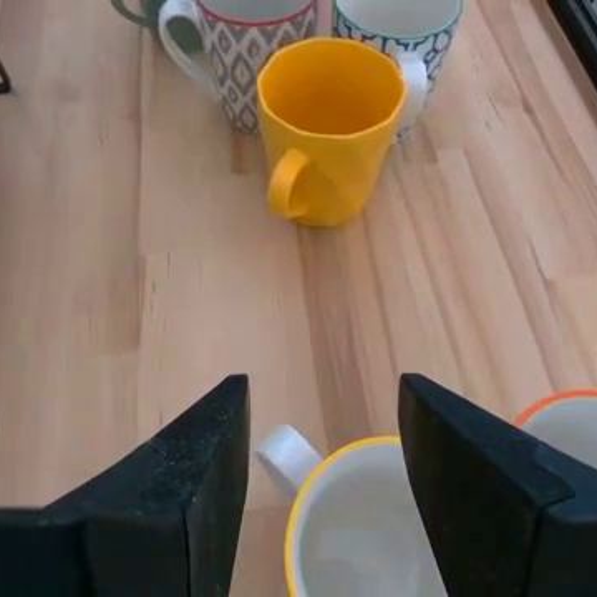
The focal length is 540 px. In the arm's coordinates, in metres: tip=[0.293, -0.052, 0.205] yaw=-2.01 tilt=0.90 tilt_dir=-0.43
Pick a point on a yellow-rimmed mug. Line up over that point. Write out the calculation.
Yellow-rimmed mug: at (359, 523)
Going straight down, the gripper lands at: (314, 499)
Gap right in the image ≈ 0.022 m
Gap up in the image ≈ -0.002 m
Image right, in the arm's axes = (cos(yaw), sin(yaw)) = (cos(-2.01), sin(-2.01)) = (-0.425, -0.905)
Image up, in the arm's axes = (-sin(yaw), cos(yaw)) = (0.905, -0.425)
Move = gap right × image right + gap up × image up = 0.022 × (-0.425, -0.905) + (-0.002) × (0.905, -0.425) = (-0.011, -0.019) m
New position = tip + move = (0.293, -0.052) + (-0.011, -0.019) = (0.282, -0.071) m
Length of the move = √((-0.011)² + (-0.019)²) = 0.022 m
Lined up before moving (within 0.02 m)? 0.022 ≥ 0.02, so no
